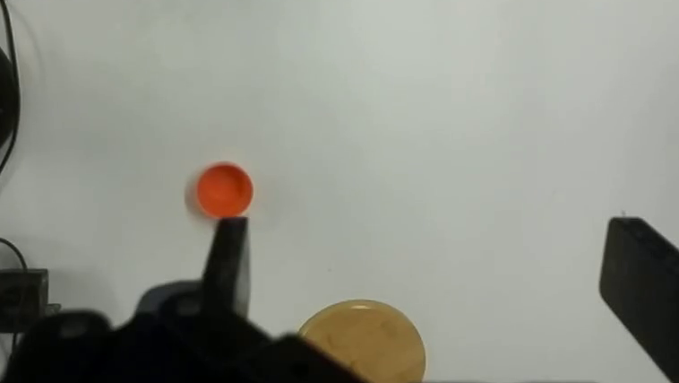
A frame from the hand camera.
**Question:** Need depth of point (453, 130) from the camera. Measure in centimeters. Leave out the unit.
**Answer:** 72.0

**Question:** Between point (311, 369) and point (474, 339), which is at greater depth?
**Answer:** point (474, 339)

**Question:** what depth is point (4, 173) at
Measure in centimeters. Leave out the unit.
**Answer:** 66.9

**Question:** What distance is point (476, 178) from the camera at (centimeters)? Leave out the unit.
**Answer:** 74.2

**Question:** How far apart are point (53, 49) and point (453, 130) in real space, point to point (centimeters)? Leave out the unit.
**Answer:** 42.6

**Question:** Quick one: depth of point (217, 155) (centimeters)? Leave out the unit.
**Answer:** 69.1

